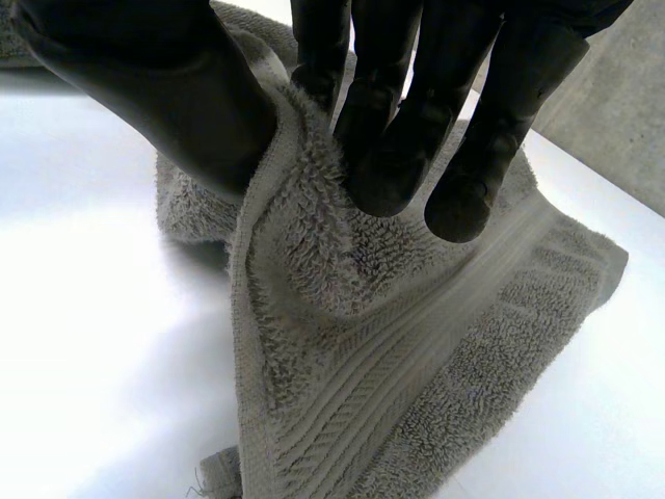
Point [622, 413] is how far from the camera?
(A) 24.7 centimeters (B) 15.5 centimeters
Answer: (A) 24.7 centimeters
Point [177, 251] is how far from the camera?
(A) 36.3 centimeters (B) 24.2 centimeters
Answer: (B) 24.2 centimeters
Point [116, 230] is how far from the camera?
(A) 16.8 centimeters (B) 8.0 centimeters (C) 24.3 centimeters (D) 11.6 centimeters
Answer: (C) 24.3 centimeters
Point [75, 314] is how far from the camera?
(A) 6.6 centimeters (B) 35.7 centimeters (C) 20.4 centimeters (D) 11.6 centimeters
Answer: (C) 20.4 centimeters
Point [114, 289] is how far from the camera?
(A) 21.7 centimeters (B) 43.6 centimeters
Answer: (A) 21.7 centimeters
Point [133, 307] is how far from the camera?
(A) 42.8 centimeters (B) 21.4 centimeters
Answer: (B) 21.4 centimeters
